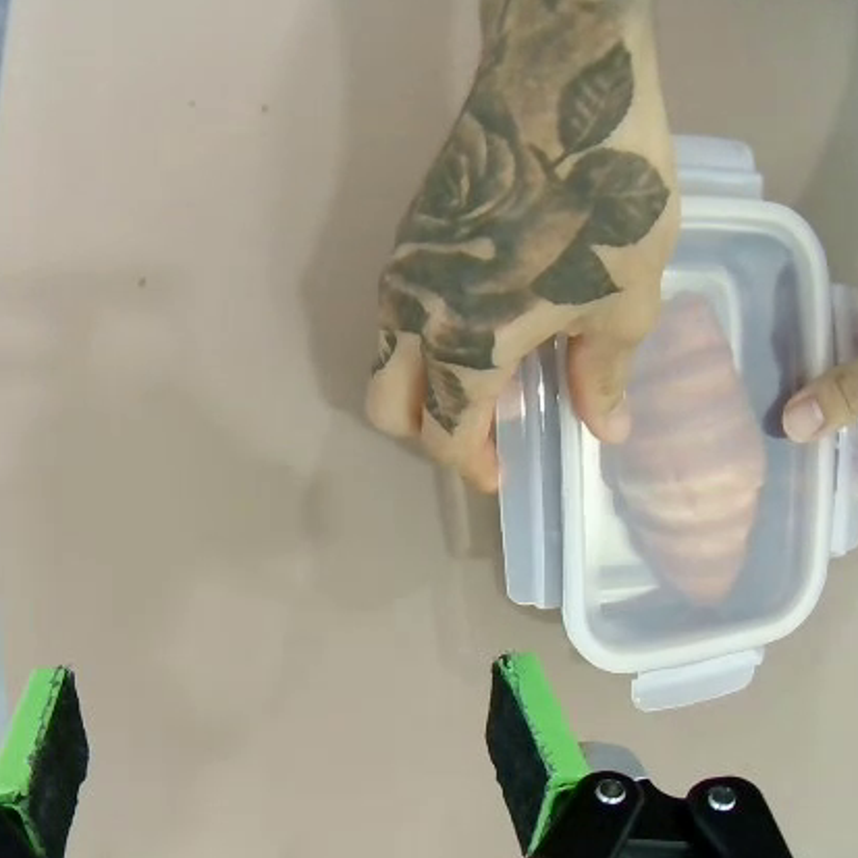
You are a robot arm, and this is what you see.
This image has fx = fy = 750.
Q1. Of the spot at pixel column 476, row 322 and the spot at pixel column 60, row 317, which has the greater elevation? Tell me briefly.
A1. It's the spot at pixel column 476, row 322.

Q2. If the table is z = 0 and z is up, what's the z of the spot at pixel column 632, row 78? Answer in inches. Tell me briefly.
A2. It's 5.5 inches up.

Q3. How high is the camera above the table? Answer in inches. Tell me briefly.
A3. The camera is at 13.3 inches.

